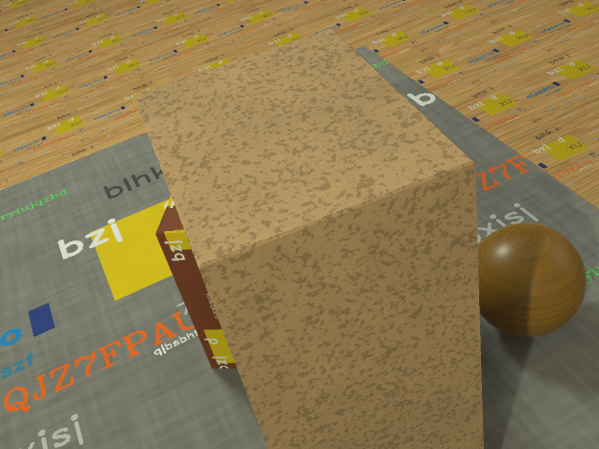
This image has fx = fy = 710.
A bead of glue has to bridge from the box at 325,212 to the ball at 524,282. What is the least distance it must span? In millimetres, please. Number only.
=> 50
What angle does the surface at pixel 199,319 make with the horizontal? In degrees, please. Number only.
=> 90
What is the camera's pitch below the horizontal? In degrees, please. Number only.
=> 39
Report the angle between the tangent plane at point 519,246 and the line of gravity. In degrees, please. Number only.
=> 79
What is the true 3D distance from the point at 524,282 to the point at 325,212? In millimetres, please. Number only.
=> 209
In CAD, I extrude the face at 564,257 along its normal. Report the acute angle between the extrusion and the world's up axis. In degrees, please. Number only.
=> 39
